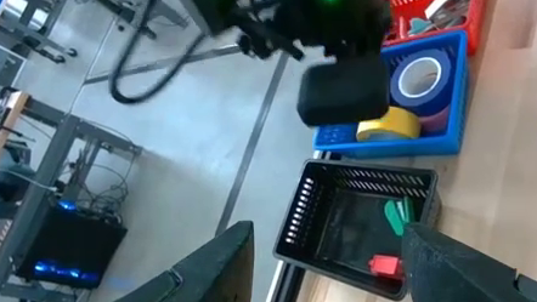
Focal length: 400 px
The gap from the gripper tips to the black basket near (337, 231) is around 0.329 meters.
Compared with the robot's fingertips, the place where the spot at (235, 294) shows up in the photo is lower.
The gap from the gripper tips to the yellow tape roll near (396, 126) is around 0.280 meters.
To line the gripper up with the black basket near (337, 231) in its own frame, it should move 0.035 meters right and 0.146 meters down.
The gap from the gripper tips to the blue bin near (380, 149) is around 0.285 meters.
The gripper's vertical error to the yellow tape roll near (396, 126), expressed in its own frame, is 0.024 meters down.
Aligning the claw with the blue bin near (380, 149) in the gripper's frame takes 0.071 meters right and 0.048 meters down.
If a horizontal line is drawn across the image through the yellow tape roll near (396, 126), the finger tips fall below it.
